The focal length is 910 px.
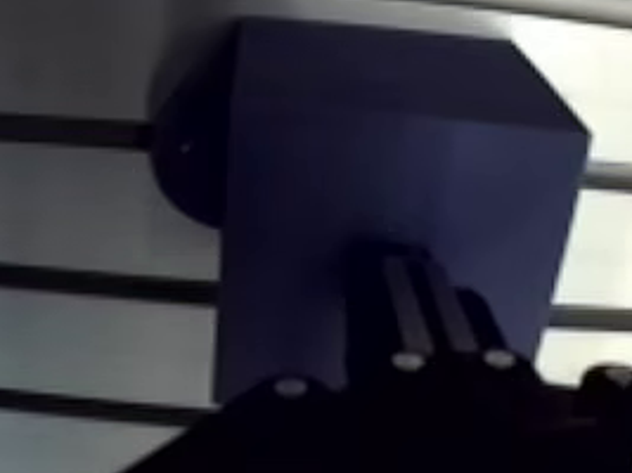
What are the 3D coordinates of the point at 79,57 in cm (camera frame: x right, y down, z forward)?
(-6.4, -4.9, 24.0)

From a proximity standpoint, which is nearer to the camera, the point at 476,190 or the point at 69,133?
the point at 476,190

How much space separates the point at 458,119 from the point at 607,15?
0.306 feet

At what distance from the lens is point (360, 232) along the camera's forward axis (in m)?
0.187

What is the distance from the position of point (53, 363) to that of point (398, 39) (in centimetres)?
15.3

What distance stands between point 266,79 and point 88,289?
0.387ft

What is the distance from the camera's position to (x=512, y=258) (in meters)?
0.191

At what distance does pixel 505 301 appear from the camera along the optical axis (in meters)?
0.196

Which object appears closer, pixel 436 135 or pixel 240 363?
pixel 436 135

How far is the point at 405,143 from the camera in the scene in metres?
0.179

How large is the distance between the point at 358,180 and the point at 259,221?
0.071ft

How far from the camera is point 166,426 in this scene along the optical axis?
302 mm

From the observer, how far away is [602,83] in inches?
9.77

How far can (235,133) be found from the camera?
0.176 m

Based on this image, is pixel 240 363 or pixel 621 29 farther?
pixel 621 29

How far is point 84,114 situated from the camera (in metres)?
0.247

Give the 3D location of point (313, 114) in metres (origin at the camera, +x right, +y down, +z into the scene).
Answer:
(0.000, -0.024, 0.176)
